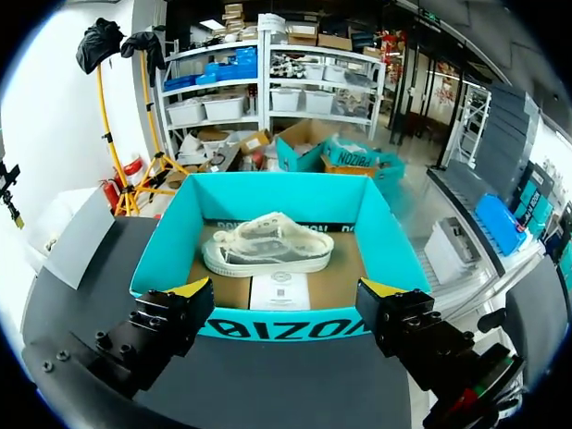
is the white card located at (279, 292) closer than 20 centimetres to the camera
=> Nope.
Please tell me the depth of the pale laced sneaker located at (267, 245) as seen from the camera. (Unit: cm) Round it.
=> 33 centimetres.
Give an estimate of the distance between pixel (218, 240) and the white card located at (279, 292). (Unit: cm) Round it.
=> 15 centimetres.
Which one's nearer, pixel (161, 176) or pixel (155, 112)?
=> Pixel (155, 112).
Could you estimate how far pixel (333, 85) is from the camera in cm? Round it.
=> 155 centimetres.
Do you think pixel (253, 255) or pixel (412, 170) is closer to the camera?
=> Pixel (253, 255).
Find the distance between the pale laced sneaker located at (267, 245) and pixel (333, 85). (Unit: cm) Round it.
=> 185 centimetres.
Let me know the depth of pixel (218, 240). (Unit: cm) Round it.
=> 36 centimetres.
